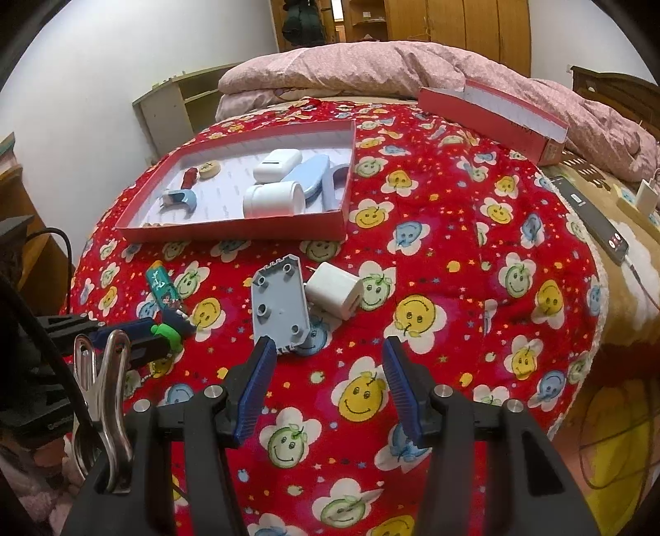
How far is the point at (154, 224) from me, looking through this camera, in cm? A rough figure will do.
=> It's about 24 centimetres away.
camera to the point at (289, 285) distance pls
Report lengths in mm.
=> I'd estimate 175 millimetres.
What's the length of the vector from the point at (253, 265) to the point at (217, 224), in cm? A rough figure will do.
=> It comes to 5 centimetres.
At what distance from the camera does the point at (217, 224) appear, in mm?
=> 196 millimetres, roughly.
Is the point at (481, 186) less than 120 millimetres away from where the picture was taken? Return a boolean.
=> false
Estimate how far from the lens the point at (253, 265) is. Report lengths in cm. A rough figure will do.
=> That's 20 centimetres.
